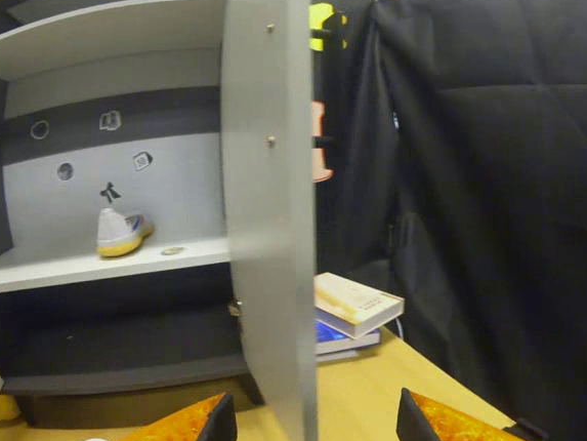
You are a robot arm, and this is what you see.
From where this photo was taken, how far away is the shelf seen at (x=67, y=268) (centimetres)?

Roughly 37.2cm from the viewpoint.

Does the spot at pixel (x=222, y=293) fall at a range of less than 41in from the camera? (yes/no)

Yes.

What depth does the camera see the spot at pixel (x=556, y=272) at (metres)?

Depth: 0.567m.

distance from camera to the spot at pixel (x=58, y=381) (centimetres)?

Depth: 35.1cm.

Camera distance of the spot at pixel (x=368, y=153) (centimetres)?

Looks like 108.3cm.

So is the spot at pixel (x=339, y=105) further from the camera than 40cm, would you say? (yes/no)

Yes.

